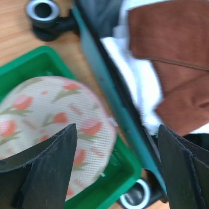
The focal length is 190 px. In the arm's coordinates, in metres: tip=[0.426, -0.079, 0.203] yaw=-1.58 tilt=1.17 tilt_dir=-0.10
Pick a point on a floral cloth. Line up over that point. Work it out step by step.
Floral cloth: at (40, 113)
Spot straight below the gripper: (105, 136)
Offset right in the image ≈ -0.071 m
Offset up in the image ≈ 0.023 m
Image right, in the arm's axes = (cos(yaw), sin(yaw)) = (cos(-1.58), sin(-1.58)) = (-0.009, -1.000)
Image up, in the arm's axes = (-sin(yaw), cos(yaw)) = (1.000, -0.009)
Move = offset right * image right + offset up * image up = -0.071 * (-0.009, -1.000) + 0.023 * (1.000, -0.009) = (0.024, 0.071) m
Target = tip + move = (0.426, -0.079) + (0.024, 0.071) = (0.450, -0.008) m
Distance to move = sqrt(0.024^2 + 0.071^2) = 0.075 m
Lined up before moving (within 0.02 m)? 0.075 >= 0.02, so no
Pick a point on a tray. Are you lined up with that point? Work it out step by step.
Tray: at (114, 183)
Spot straight below the gripper: (105, 136)
Offset right in the image ≈ 0.032 m
Offset up in the image ≈ -0.060 m
Image right, in the arm's axes = (cos(yaw), sin(yaw)) = (cos(-1.58), sin(-1.58)) = (-0.009, -1.000)
Image up, in the arm's axes = (-sin(yaw), cos(yaw)) = (1.000, -0.009)
Move = offset right * image right + offset up * image up = 0.032 * (-0.009, -1.000) + (-0.060) * (1.000, -0.009) = (-0.060, -0.031) m
Target = tip + move = (0.426, -0.079) + (-0.060, -0.031) = (0.366, -0.110) m
Distance to move = sqrt((-0.060)^2 + (-0.031)^2) = 0.068 m
Lined up (within 0.02 m)? 0.068 >= 0.02, so no
